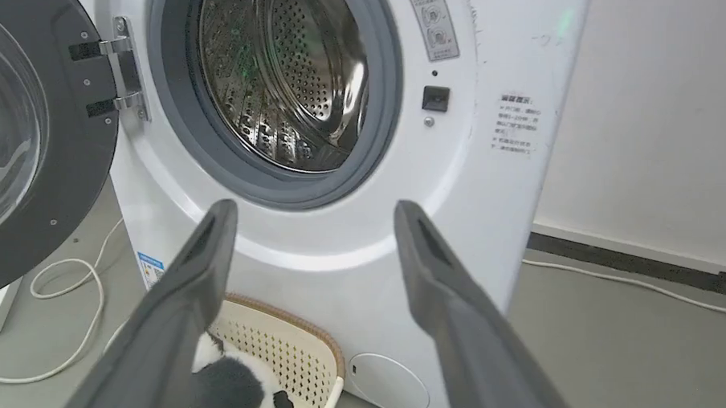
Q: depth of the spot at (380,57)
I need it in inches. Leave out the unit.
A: 14.0
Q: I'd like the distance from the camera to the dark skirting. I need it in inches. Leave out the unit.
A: 35.2
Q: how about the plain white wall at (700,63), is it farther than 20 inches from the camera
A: Yes.
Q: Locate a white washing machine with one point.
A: (307,247)
